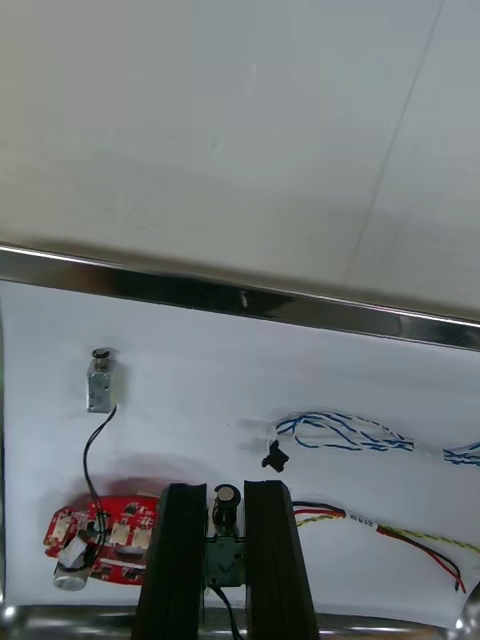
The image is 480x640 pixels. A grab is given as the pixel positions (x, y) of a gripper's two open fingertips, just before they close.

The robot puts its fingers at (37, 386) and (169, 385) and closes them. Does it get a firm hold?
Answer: Yes

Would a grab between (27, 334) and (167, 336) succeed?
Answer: No

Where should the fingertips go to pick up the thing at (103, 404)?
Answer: [[65, 371], [141, 378]]

